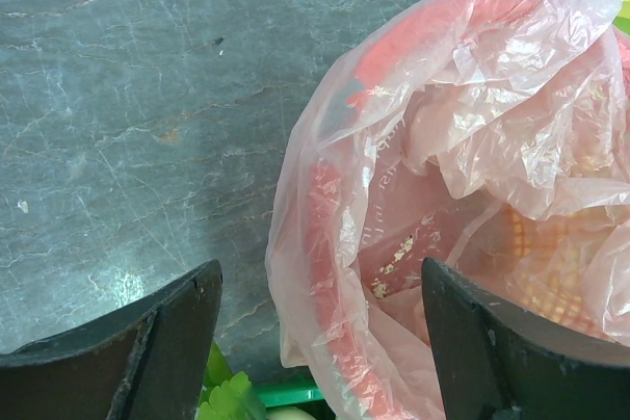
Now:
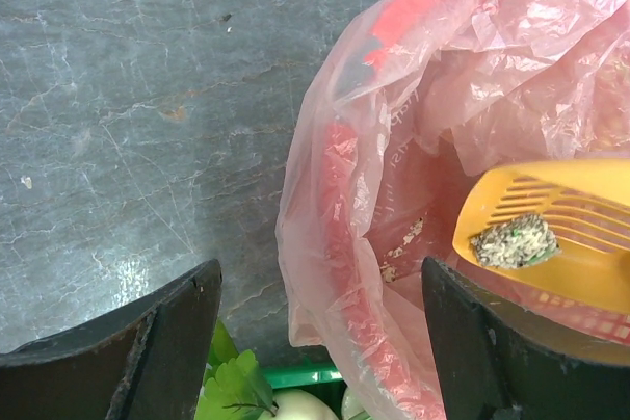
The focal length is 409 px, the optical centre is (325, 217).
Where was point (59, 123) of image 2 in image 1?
[55, 147]
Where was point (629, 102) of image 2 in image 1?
[606, 130]
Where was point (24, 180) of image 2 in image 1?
[20, 204]
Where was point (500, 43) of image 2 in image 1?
[480, 77]
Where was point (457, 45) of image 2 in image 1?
[439, 79]
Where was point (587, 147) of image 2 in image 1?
[568, 172]
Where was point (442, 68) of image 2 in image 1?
[426, 97]
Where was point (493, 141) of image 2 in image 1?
[476, 167]
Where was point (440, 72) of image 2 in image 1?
[424, 100]
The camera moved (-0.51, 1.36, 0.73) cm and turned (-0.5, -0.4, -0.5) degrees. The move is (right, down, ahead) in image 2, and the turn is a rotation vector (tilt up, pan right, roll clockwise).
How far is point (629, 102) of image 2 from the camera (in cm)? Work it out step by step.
Match in image 1: (606, 130)
Lens distortion: small
Corrected for the turn = (606, 130) rotated by (0.5, 0.4, 0.5) degrees = (612, 128)
Parallax in y = 128 − 102 = 26 px
Pixels from centre = 128 − 217 = -89 px
Depth = (focal length × move down − pixels from centre × move ahead) / parallax = (409 × 1.36 − (-89) × 0.73) / 26 = (556.24 − (-64.97)) / 26 = 621.21 / 26 = 23.9 cm
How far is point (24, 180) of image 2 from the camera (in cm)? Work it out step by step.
Match in image 1: (20, 204)
Lens distortion: small
Corrected for the turn = (20, 204) rotated by (0.5, 0.4, 0.5) degrees = (24, 198)
Parallax in y = 198 − 180 = 18 px
Pixels from centre = 198 − 217 = -19 px
Depth = (focal length × move down − pixels from centre × move ahead) / parallax = (409 × 1.36 − (-19) × 0.73) / 18 = (556.24 − (-13.87)) / 18 = 570.11 / 18 = 31.7 cm
